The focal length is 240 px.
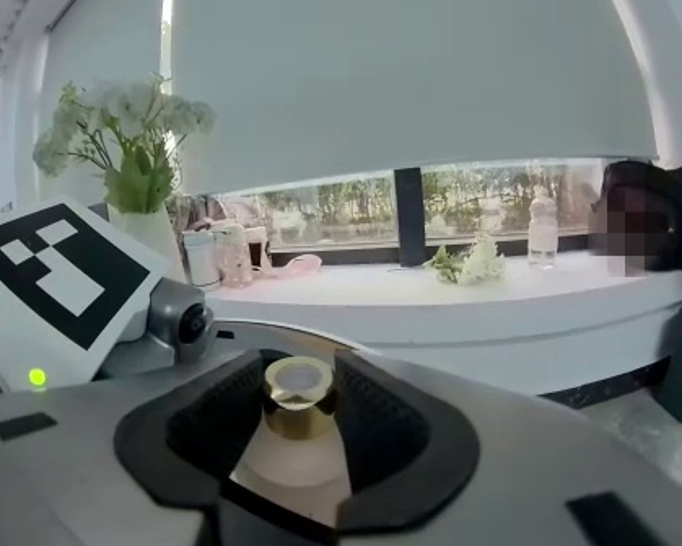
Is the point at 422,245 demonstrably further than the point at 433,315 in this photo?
Yes

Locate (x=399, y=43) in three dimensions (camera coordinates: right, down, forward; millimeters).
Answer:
(202, -651, 535)

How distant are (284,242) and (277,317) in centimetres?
48.7

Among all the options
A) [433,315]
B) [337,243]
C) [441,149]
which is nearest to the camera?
[433,315]

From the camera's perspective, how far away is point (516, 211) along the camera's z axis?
0.822 metres

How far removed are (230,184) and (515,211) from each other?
1046 mm

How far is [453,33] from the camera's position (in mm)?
497

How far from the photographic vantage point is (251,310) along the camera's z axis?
0.613 metres

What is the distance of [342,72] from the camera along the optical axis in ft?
1.934

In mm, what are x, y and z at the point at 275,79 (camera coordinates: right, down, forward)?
(-192, -622, 623)

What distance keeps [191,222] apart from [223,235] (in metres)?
0.141

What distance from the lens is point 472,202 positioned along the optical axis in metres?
0.872

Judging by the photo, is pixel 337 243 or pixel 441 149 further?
pixel 337 243

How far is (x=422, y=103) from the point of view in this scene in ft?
1.927

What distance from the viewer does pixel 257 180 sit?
0.742 m

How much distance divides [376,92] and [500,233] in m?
0.645

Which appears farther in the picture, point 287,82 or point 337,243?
point 337,243

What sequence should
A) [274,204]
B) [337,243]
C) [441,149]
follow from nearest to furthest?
[441,149]
[337,243]
[274,204]

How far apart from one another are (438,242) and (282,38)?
86.4cm

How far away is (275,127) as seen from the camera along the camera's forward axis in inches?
26.66

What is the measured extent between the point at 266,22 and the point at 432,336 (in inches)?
42.72

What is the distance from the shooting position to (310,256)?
2.759ft

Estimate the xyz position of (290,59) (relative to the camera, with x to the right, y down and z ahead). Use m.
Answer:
(-0.139, -0.675, 0.594)
